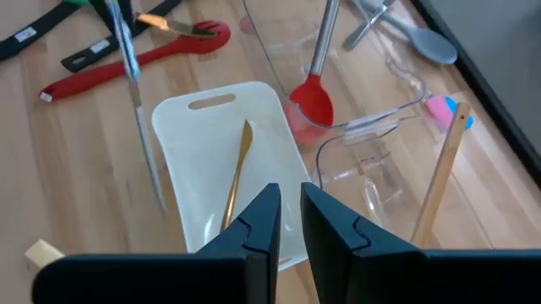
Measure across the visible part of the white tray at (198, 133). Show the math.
Actual size ≈ 15.3 cm
Edge pixels: (176, 198), (302, 162)
Size in pixels = √((302 - 176)² + (198 - 162)²) = 131 px
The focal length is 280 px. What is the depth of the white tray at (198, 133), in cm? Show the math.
Depth = focal length × actual size / size in pixels = 280 × 15.3 / 131 = 32.7 cm
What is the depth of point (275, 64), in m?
0.430
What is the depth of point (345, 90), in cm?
43.6
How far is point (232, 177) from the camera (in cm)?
34.9
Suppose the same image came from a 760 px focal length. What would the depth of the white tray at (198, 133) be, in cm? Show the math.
Depth = focal length × actual size / size in pixels = 760 × 15.3 / 131 = 88.8 cm
